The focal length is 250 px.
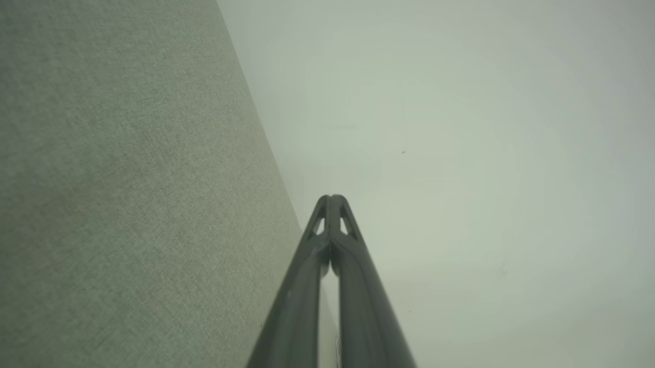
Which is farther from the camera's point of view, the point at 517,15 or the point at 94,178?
the point at 517,15

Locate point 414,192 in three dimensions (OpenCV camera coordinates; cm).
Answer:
(20.7, -0.2, 58.2)

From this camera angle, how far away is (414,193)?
0.583m

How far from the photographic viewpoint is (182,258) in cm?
17.7

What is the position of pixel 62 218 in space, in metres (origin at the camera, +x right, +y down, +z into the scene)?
(-0.129, 0.013, 0.113)

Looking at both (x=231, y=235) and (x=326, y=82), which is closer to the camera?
(x=231, y=235)

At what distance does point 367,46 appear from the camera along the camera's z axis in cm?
47.4

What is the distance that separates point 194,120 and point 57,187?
120mm

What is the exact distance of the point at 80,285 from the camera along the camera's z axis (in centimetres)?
11.5

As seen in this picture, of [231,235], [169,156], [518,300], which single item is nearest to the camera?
[169,156]

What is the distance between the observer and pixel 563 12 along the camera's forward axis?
1.317 feet

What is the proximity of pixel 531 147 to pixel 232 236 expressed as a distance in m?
0.607

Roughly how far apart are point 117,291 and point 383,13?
54.8 cm

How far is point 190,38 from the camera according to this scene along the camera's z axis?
0.233 m

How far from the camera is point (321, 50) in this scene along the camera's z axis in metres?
0.477

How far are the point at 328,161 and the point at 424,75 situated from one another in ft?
0.879

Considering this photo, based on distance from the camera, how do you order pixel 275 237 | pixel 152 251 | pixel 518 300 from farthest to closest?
pixel 518 300
pixel 275 237
pixel 152 251

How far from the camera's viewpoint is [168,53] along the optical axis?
198mm

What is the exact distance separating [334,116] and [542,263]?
0.677 m

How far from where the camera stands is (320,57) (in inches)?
19.05

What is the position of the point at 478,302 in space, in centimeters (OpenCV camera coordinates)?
(44.6, 32.4, 70.8)

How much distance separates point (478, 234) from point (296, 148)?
1.660 feet

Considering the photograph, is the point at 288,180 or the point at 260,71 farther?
the point at 288,180
